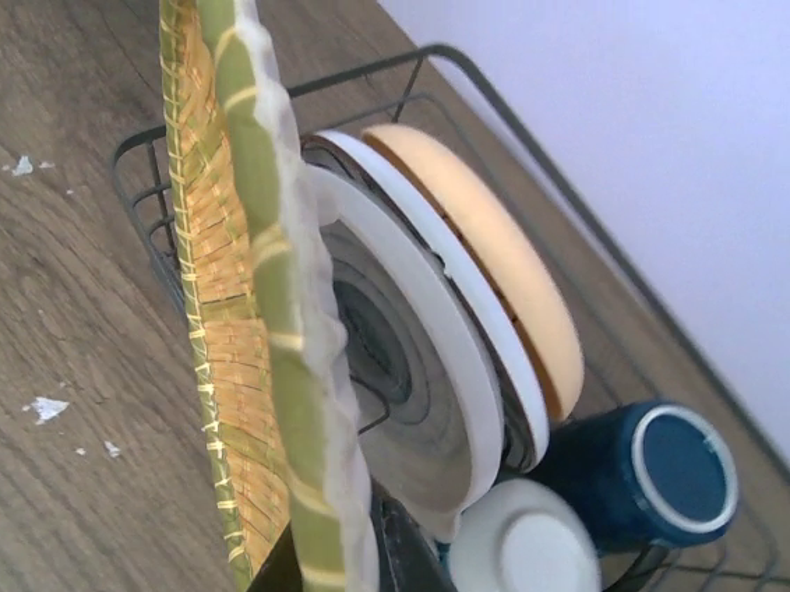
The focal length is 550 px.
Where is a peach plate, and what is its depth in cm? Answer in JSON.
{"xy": [498, 267], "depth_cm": 22.3}
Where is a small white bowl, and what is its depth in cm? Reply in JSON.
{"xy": [526, 573], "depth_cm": 27.2}
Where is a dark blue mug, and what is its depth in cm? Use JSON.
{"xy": [659, 482], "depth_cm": 29.4}
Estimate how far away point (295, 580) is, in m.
0.064
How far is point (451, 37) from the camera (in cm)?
49.7
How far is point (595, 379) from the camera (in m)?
0.447
